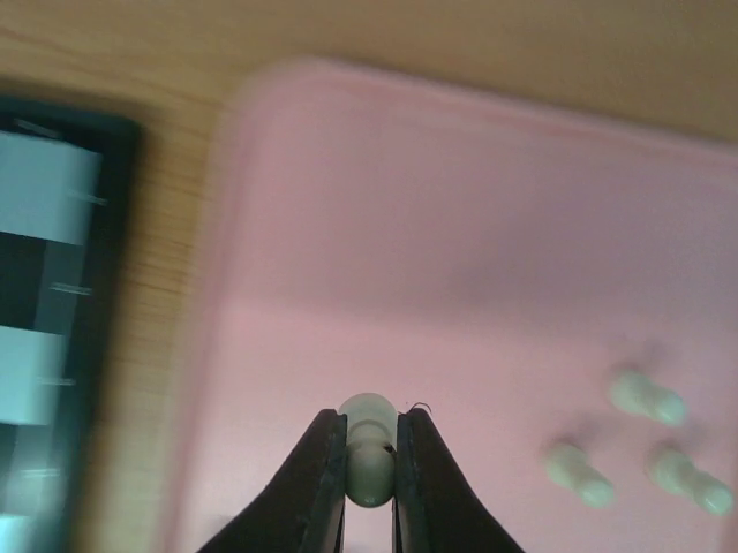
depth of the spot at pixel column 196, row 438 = 170 mm
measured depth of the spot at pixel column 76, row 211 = 153 mm
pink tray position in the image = column 461, row 230
